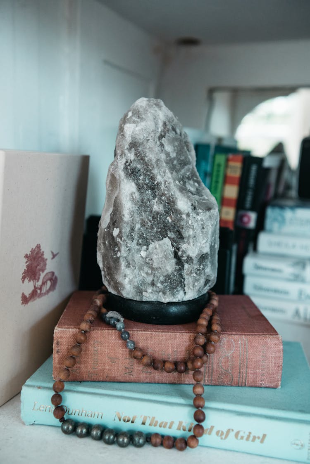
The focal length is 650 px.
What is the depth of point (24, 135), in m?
0.672
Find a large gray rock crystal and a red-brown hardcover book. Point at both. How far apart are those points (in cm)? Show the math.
Large gray rock crystal: at (157, 212), depth ≈ 57.3 cm
Red-brown hardcover book: at (174, 343), depth ≈ 57.8 cm
Offset across the image ≈ 11.8 cm
Depth offset = 57.8 - 57.3 = 0.5 cm
Total distance = √(offset across the image² + depth offset²) = √(11.8² + 0.5²) = 11.8 cm
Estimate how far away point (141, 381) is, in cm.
58.3
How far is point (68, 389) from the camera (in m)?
0.567
